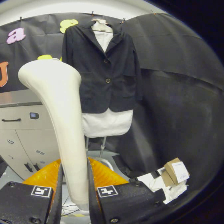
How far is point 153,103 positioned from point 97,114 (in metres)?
0.550

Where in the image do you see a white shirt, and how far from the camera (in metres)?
(107,123), 0.634 metres

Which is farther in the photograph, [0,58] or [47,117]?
[0,58]

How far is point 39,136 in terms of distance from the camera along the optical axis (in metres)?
0.438

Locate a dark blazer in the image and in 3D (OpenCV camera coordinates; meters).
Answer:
(106, 69), at (-0.017, -0.259, 0.541)

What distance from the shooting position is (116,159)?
4.058 ft

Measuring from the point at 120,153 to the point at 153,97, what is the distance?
918 mm

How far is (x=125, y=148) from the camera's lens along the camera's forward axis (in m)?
1.282

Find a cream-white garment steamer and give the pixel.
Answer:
[61,108]

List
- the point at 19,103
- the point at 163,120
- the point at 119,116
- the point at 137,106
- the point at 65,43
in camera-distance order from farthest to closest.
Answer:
1. the point at 137,106
2. the point at 163,120
3. the point at 119,116
4. the point at 65,43
5. the point at 19,103

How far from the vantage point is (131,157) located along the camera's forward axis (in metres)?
1.181

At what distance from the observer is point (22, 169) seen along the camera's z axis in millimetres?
486

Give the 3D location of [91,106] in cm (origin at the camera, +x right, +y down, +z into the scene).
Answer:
(-10.6, -3.4, 56.6)

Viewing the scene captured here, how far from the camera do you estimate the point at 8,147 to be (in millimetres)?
378

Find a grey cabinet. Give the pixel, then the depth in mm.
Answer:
(17, 128), 368 mm

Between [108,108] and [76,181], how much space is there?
1.778 ft

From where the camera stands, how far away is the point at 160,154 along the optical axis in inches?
34.36

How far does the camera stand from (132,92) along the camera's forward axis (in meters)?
0.648

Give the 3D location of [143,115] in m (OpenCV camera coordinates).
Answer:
(0.316, 0.039, 1.033)

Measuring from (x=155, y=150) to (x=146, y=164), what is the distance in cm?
23.5

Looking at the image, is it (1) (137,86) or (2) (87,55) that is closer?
(2) (87,55)
